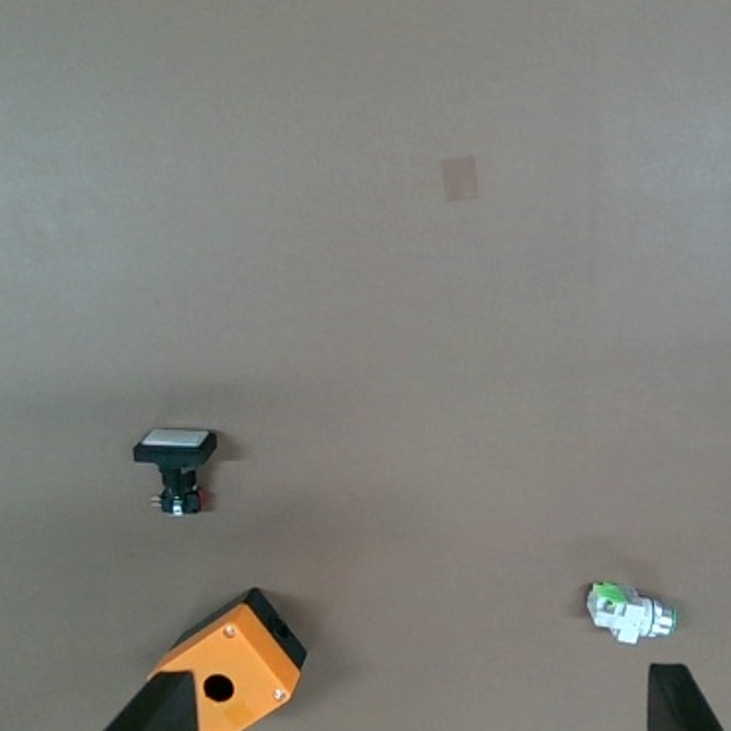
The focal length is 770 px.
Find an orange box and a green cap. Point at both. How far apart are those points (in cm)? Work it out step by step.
Orange box: pixel (229, 666), depth ≈ 52.8 cm
Green cap: pixel (631, 611), depth ≈ 55.8 cm
Gap in the image plane ≈ 28.6 cm
Depth gap = 55.8 - 52.8 = 3.0 cm
Straight-line distance = √(gap in the image plane² + depth gap²) = √(28.6² + 3.0²) = 28.8 cm
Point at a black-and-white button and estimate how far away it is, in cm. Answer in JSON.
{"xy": [180, 465], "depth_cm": 53.8}
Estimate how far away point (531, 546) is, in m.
0.586
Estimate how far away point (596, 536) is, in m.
0.586
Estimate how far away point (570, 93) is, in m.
0.530
